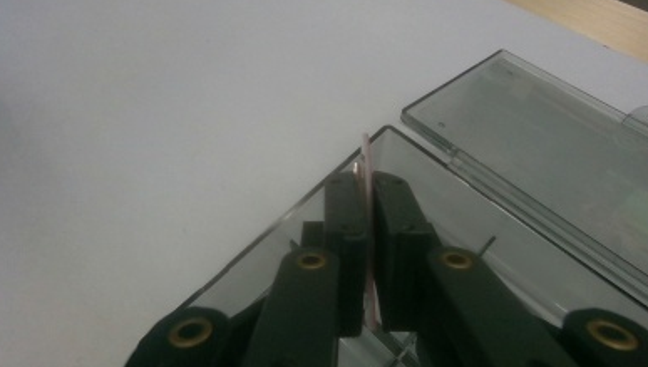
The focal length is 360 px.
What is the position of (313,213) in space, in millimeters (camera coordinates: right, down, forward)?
(-5, 15, 183)

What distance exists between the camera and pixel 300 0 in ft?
0.890

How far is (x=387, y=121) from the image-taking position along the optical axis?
0.212 meters

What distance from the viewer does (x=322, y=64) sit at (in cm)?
23.7

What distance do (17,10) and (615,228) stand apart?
417 millimetres

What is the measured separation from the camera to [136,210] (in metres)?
0.188

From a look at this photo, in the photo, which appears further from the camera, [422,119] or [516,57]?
[516,57]

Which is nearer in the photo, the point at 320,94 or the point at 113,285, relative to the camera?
the point at 113,285

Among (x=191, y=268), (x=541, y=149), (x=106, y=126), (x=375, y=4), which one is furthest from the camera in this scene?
(x=375, y=4)

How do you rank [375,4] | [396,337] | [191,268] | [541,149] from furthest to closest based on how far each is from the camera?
[375,4] > [541,149] > [191,268] > [396,337]

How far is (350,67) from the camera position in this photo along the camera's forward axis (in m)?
0.235

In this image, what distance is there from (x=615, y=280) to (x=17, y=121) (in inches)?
12.39

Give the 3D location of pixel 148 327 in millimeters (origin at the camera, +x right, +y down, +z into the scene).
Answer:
(-76, 63, 159)

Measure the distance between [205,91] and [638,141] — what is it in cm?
25.5

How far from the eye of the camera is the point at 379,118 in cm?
21.3

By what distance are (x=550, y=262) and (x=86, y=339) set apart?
194mm

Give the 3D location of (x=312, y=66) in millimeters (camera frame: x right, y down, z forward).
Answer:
(-7, -77, 237)

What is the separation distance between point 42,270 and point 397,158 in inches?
6.89

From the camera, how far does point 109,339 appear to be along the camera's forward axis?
157 millimetres

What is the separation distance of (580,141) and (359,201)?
0.579ft

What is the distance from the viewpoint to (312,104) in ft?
0.721

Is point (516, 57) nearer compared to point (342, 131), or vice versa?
point (342, 131)

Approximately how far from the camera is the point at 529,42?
24.2 centimetres
